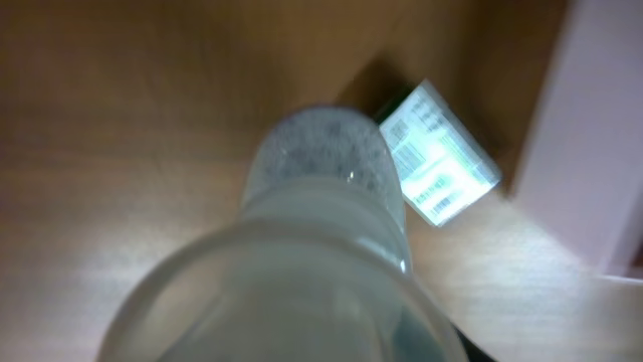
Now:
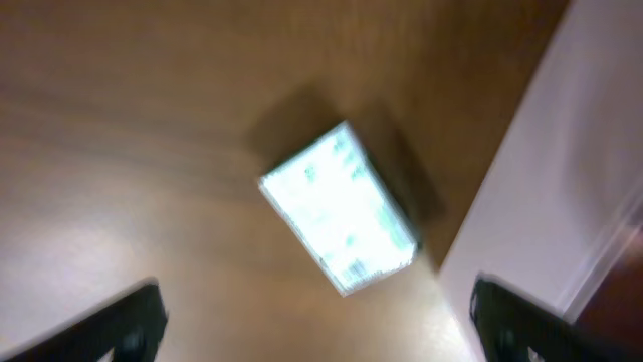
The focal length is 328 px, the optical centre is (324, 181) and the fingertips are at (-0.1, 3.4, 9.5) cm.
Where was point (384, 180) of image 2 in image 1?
[464, 124]
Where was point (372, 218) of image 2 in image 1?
[454, 160]
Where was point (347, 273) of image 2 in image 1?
[435, 209]
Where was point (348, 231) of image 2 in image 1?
[434, 174]
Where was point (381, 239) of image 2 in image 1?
[464, 175]
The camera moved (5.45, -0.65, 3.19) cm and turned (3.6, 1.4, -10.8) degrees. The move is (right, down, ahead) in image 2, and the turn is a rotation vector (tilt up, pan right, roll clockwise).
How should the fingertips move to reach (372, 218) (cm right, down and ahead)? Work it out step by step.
Match in image 1: (454, 160)
Lens distortion: small
Corrected for the turn = (454, 160) rotated by (-3.6, -1.4, 10.8) degrees = (445, 204)
Disparity in x = 445 − 372 = 73 px
Pixels from centre = 445 − 324 = 121 px
Depth = (focal length × move right − pixels from centre × move ahead) ÷ disparity = (328 × 5.45 − 121 × 3.19) ÷ 73 = (1787.6 − 385.99) ÷ 73 = 1401.61 ÷ 73 = 19.2 cm
Right of the camera = (x − centre x) × depth ÷ focal length = (372 − 324) × 19.2 ÷ 328 = 2.8 cm
Down from the camera = (y − centre y) × depth ÷ focal length = (218 − 181) × 19.2 ÷ 328 = 2.2 cm
From the fingertips = (right, down, depth) − fingertips = (2.8, 2.2, 19.2) − (-0.1, 3.4, 9.5) = (2.9, -1.2, 9.7) cm
Is that point where the fingertips would close? no
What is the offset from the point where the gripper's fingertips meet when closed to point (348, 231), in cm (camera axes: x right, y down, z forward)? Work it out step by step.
Match in image 1: (434, 174)
Lens distortion: small
Corrected for the turn = (434, 174) rotated by (-3.6, -1.4, 10.8) degrees = (423, 214)
Disparity in x = 423 − 348 = 75 px
Pixels from centre = 423 − 324 = 99 px
Depth = (focal length × move right − pixels from centre × move ahead) ÷ disparity = (328 × 5.45 − 99 × 3.19) ÷ 75 = (1787.6 − 315.81) ÷ 75 = 1471.79 ÷ 75 = 19.6 cm
Right of the camera = (x − centre x) × depth ÷ focal length = (348 − 324) × 19.6 ÷ 328 = 1.4 cm
Down from the camera = (y − centre y) × depth ÷ focal length = (231 − 181) × 19.6 ÷ 328 = 3.0 cm
From the fingertips = (right, down, depth) − fingertips = (1.4, 3.0, 19.6) − (-0.1, 3.4, 9.5) = (1.5, -0.4, 10.1) cm
Is that point where the fingertips would close? no
